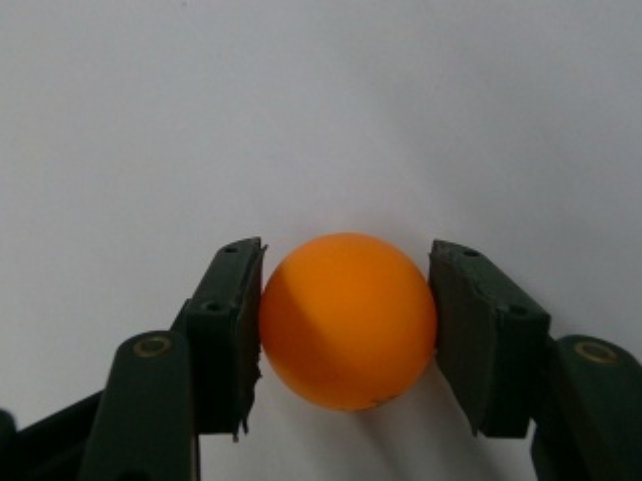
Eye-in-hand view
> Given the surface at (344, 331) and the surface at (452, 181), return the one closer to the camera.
The surface at (344, 331)
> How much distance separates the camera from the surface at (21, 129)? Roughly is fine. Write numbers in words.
Sixteen centimetres
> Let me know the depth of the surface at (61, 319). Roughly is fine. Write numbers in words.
Fourteen centimetres
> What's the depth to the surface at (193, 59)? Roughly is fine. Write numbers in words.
Sixteen centimetres
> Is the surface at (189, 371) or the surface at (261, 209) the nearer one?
The surface at (189, 371)
